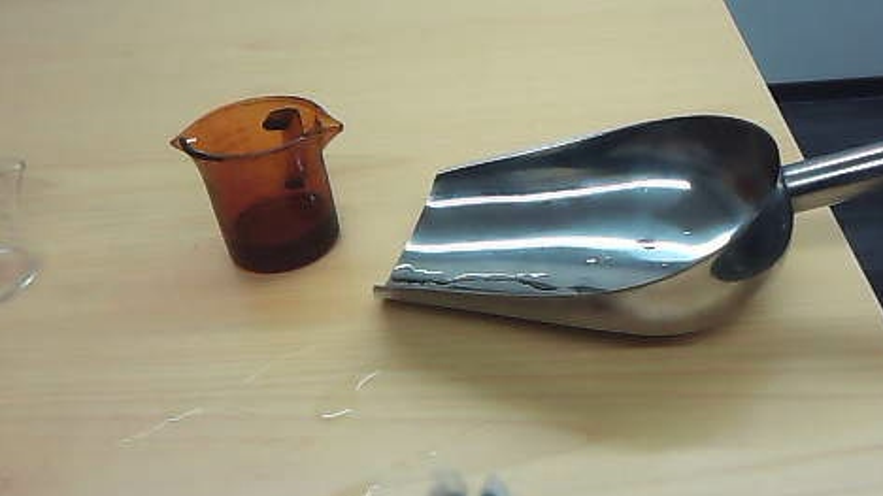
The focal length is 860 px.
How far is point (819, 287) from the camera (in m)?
0.35
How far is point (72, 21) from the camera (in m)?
0.71
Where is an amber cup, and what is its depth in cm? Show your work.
Pixel: (253, 149)
Edge pixels: (240, 102), (319, 254)
Size in the image = √((319 - 240)² + (254 - 102)²) = 171 px
True size ≈ 7.9 cm
Distance = focal length × true size / size in the image = 860 × 7.9 / 171 = 39.7 cm
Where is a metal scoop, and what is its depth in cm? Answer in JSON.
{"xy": [644, 227], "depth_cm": 37.4}
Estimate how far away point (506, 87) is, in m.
0.54
